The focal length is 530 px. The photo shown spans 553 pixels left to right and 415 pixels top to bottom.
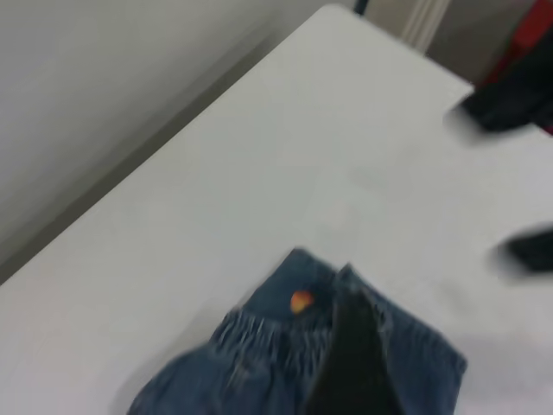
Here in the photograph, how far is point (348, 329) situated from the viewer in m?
0.11

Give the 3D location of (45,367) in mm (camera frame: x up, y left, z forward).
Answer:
(-150, 232, 523)

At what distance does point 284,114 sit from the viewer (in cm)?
74.2

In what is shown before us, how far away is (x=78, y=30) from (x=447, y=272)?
49.7cm

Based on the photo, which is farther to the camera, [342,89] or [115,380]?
[342,89]

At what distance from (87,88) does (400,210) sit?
0.41 metres

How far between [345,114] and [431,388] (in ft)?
1.28

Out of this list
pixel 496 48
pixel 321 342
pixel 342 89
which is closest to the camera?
pixel 321 342

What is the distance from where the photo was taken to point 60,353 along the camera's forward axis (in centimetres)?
53.2

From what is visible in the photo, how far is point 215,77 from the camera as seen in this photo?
836mm

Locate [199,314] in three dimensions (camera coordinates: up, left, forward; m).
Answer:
(-0.109, 0.091, 0.578)

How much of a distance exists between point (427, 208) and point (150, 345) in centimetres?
38.9

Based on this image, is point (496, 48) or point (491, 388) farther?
point (496, 48)

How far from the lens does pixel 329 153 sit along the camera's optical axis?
72.1 centimetres

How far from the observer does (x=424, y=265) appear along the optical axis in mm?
659

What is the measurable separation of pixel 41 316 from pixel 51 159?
18.0 centimetres

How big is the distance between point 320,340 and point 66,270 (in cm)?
28.4

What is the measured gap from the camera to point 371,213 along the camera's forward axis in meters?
0.68

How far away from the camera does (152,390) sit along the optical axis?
1.632 ft

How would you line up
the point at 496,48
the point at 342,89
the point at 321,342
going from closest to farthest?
the point at 321,342 < the point at 342,89 < the point at 496,48

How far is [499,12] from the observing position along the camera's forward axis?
154.2cm

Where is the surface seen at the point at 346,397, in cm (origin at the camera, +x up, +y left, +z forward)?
(-2.9, -1.0, 8.4)

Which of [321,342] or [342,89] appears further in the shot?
[342,89]
